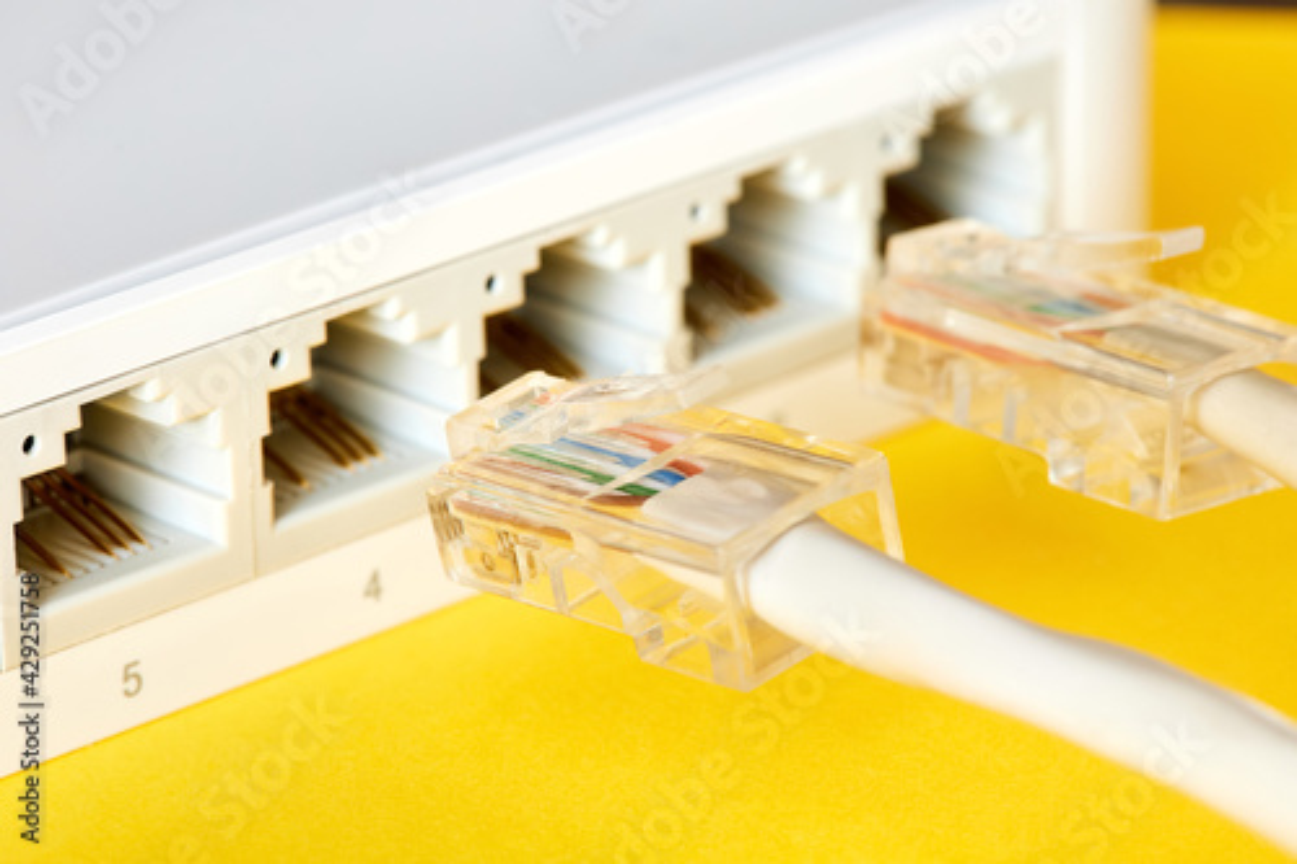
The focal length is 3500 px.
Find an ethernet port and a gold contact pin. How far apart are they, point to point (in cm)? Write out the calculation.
Ethernet port: pixel (125, 515), depth ≈ 17.4 cm
Gold contact pin: pixel (79, 517), depth ≈ 17.3 cm
Gap in the image plane ≈ 0.2 cm
Depth gap = 17.4 - 17.3 = 0.1 cm
Straight-line distance = sqrt(gap in the image plane^2 + depth gap^2) = sqrt(0.2^2 + 0.1^2) = 0.2 cm
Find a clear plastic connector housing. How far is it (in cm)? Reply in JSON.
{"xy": [642, 515], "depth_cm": 15.6}
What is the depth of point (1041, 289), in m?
0.182
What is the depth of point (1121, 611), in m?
0.179
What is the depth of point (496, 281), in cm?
18.0
